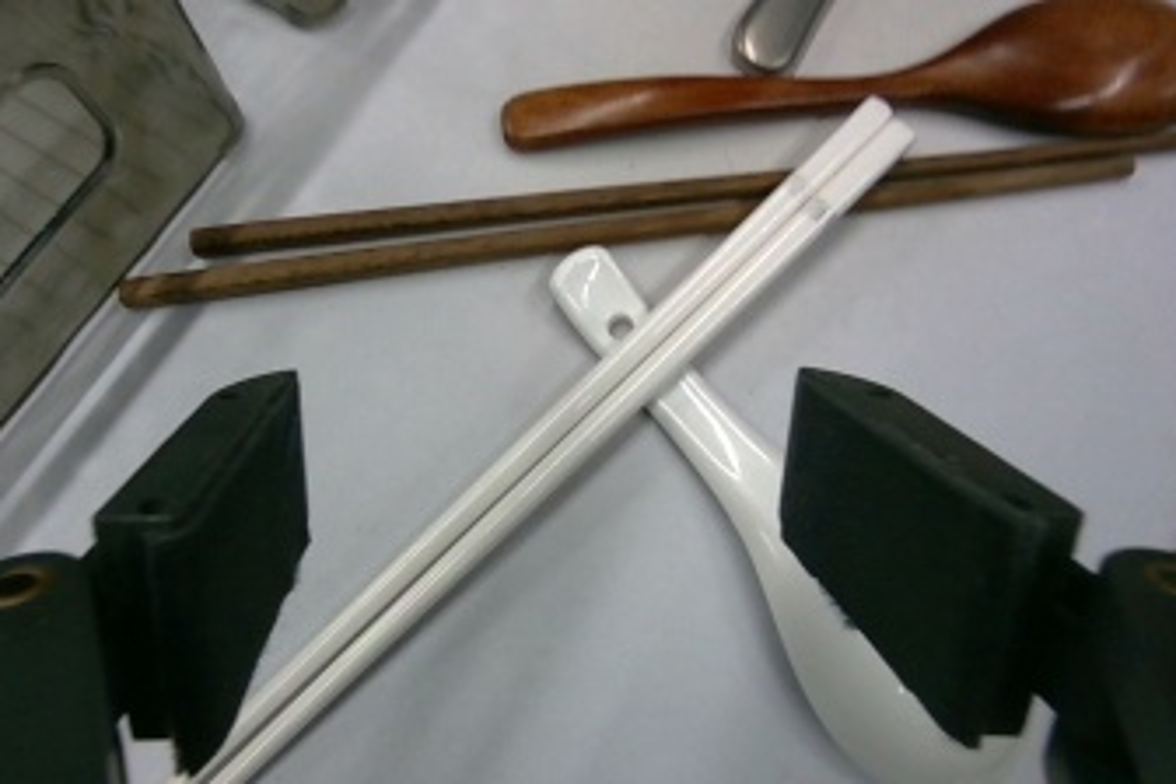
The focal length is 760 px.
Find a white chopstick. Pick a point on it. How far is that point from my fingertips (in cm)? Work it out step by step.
Where the fingertips would meet: at (550, 414), depth ≈ 11.4 cm
White chopstick: at (866, 145), depth ≈ 18.6 cm
Ahead = object depth − fingertip depth = 18.6 − 11.4 = 7.2 cm
Right of the fingertips ≈ 8.4 cm
Down from the fingertips ≈ -6.1 cm
Straight-line distance = √(ahead² + right² + down²) = √(7.2² + 8.4² + (-6.1)²) = 12.6 cm
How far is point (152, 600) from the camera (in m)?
0.06
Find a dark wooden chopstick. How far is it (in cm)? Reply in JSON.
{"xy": [309, 232], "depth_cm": 19.4}
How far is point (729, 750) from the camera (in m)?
0.15
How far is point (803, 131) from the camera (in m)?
0.20
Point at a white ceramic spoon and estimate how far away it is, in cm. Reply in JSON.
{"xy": [887, 733], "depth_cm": 15.0}
